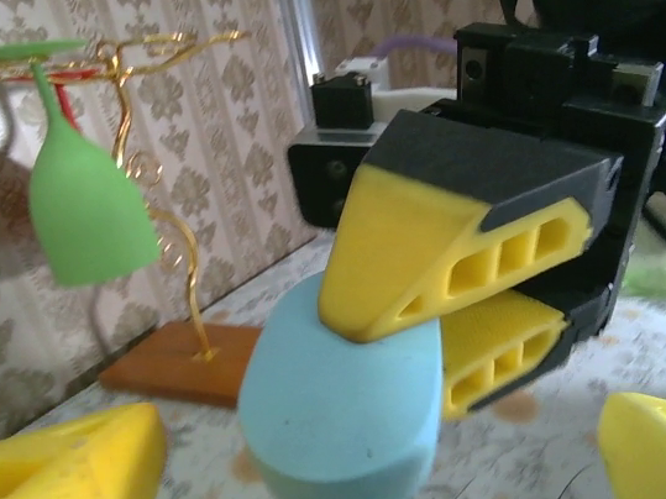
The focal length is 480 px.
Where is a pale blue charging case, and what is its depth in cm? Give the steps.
Position in the image: (340, 414)
Endpoints: (247, 371), (436, 445)
Apparent size = √((436 - 247)² + (445 - 371)²) = 203 px
True size ≈ 4.0 cm
Depth = focal length · true size / apparent size = 480 · 4.0 / 203 = 9.5 cm
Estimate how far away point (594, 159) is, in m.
0.105
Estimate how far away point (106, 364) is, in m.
0.580
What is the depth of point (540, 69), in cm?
12.7
